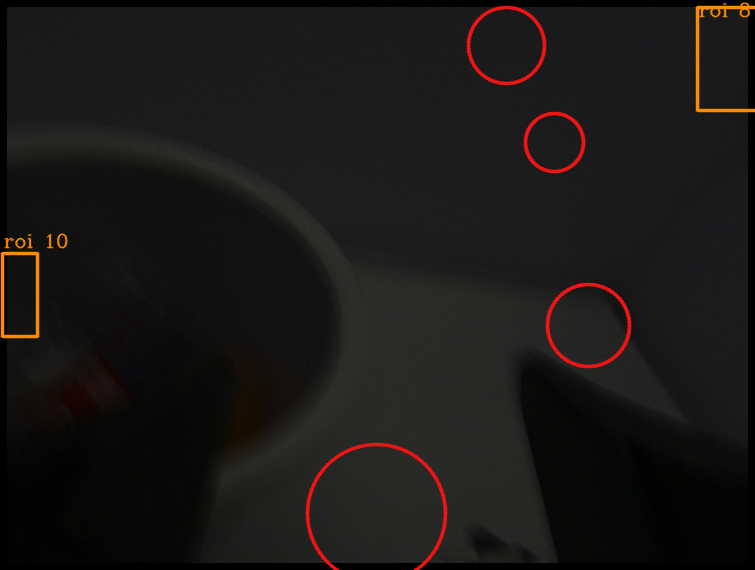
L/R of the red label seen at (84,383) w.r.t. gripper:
Left.
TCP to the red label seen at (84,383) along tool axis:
9.4 cm.
